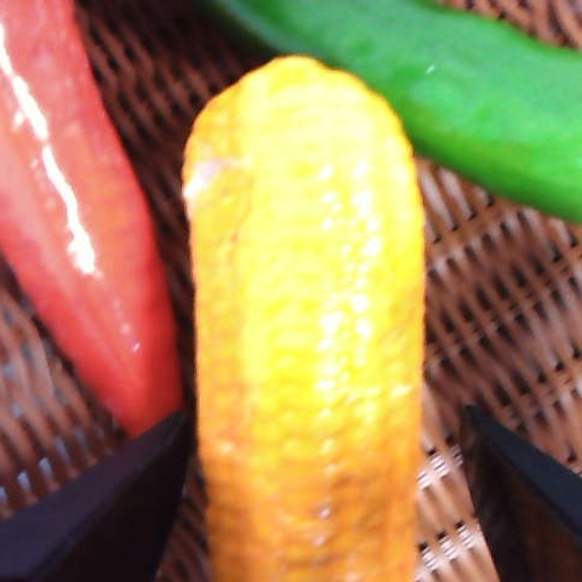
Best lateral move for the gripper to clear the wicker basket at (569, 327): left.
Vertical direction in the photo, the green pepper at (553, 127) to the wicker basket at (569, 327): down.
Direction to move the gripper sideways, toward the green pepper at (553, 127): right.
